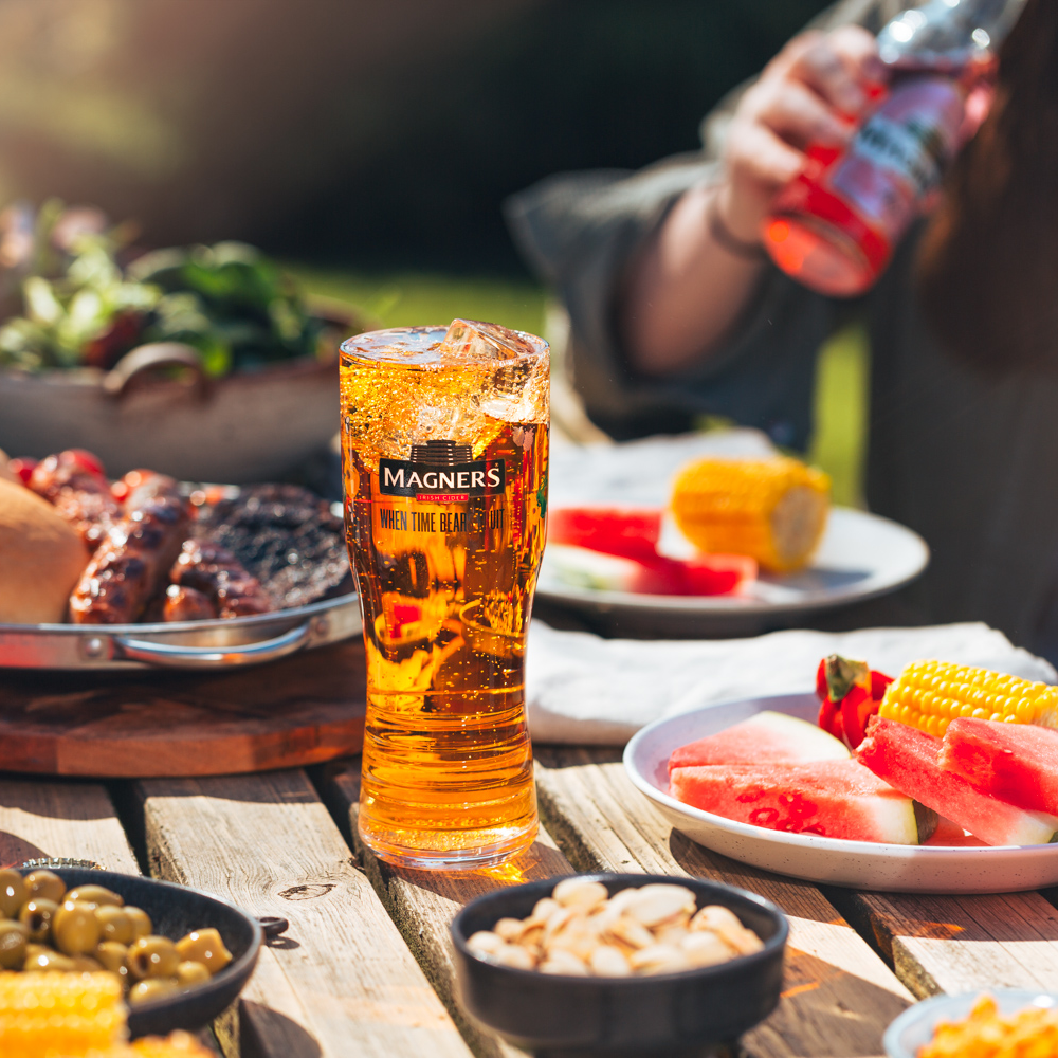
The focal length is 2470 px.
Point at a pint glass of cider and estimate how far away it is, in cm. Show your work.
Pixel: (444, 582)
Endpoints: (444, 330), (450, 868)
Size in the image = sqrt((450 - 444)^2 + (868 - 330)^2) = 538 px
Actual size ≈ 19.7 cm
Depth = focal length * actual size / size in the image = 2470 * 19.7 / 538 = 90.4 cm
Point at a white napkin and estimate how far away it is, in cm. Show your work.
Pixel: (723, 673)
Endpoints: (527, 692), (1041, 658)
Size in the image = sqrt((1041 - 527)^2 + (692 - 658)^2) = 515 px
Actual size ≈ 23.0 cm
Depth = focal length * actual size / size in the image = 2470 * 23.0 / 515 = 110.3 cm
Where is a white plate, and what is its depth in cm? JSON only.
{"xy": [838, 849], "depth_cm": 87.7}
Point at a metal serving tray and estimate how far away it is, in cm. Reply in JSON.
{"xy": [152, 639], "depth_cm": 102.6}
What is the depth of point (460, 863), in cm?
93.1
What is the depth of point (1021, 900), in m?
0.892
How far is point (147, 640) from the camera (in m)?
1.027
